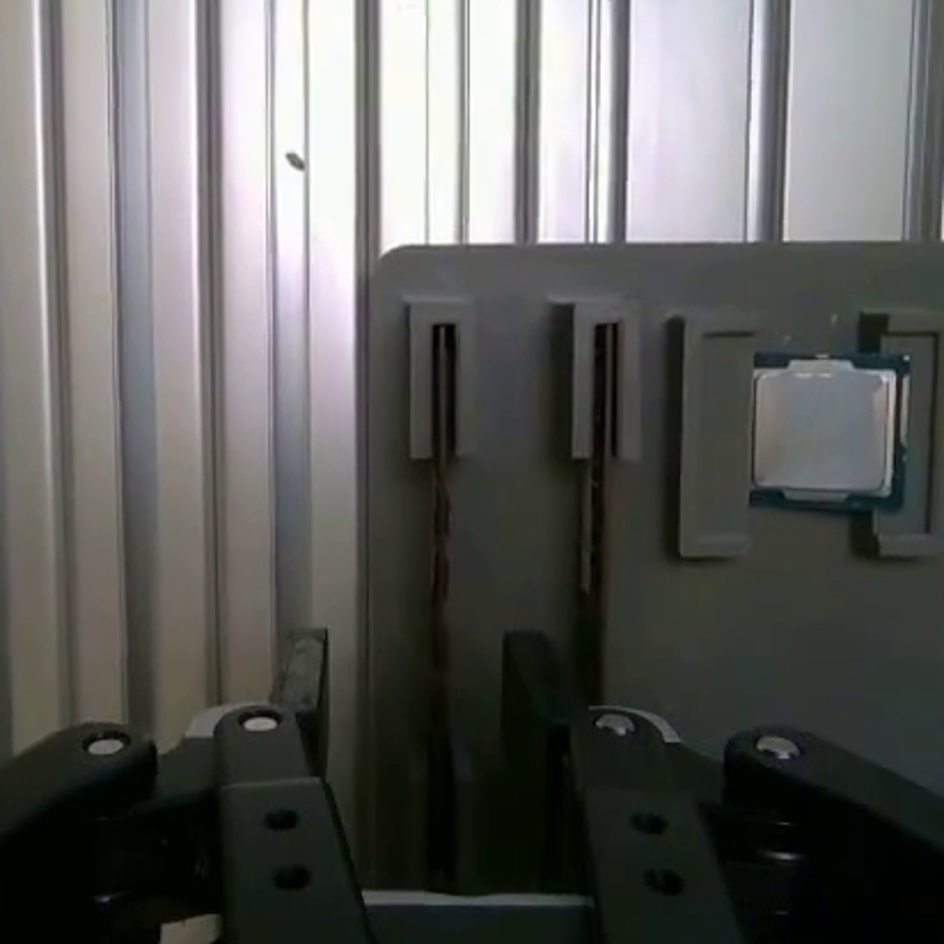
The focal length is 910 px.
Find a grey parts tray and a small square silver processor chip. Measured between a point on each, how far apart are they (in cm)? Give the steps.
Grey parts tray: at (713, 612), depth ≈ 22.4 cm
Small square silver processor chip: at (826, 411), depth ≈ 21.1 cm
Gap in the image plane ≈ 5.4 cm
Depth gap = 22.4 - 21.1 = 1.3 cm
Distance = √(gap in the image plane² + depth gap²) = √(5.4² + 1.3²) = 5.6 cm
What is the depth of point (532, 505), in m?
0.222
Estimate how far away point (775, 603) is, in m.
0.223
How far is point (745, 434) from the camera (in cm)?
21.3
